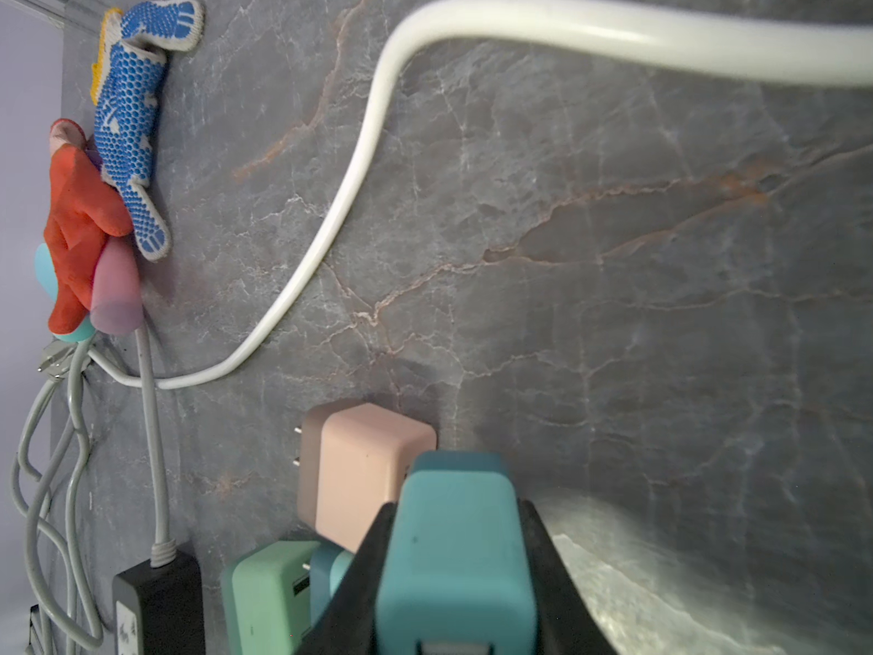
Sideways adjustment for the loose pink plug at (370, 469)?

left: 2.5 cm

How far is the loose pink plug at (370, 469) beyond where the jaws currently end, along the gripper axis?

2.4 cm

How far are the tips of the gripper jaws from the teal plug at (456, 571)?

3.7 cm

